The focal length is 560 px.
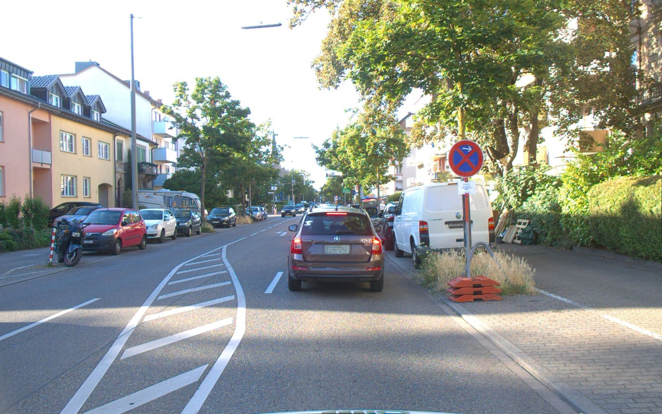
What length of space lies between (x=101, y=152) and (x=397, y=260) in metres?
38.1

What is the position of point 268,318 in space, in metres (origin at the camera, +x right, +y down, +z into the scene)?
(-0.93, 1.49, 7.56)

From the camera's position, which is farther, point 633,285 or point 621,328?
point 633,285

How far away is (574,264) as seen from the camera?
1286cm

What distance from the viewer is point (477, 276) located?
9.75 metres

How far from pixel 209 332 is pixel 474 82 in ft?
20.2

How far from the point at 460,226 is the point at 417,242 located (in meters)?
1.21

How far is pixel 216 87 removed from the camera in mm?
34483

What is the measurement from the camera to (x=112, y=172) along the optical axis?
4872cm

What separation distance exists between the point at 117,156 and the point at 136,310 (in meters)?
45.2

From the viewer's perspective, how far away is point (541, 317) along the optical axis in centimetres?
751

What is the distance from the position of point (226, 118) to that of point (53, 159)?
1302 cm

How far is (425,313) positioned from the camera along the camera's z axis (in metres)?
8.17

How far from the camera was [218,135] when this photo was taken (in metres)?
32.9

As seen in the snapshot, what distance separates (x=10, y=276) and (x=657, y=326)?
1375cm

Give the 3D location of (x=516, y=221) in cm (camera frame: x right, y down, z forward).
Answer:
(645, 60, 1993)

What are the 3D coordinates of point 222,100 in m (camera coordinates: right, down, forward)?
(-7.38, -6.40, 36.09)

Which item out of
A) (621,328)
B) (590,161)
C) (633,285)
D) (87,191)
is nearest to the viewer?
(621,328)

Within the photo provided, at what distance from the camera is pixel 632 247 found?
12.4 meters

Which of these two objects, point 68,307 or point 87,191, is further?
point 87,191

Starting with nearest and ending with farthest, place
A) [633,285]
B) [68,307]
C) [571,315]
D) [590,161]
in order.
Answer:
[571,315]
[68,307]
[633,285]
[590,161]

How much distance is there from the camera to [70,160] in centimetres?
4059

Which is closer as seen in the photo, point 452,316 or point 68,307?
point 452,316
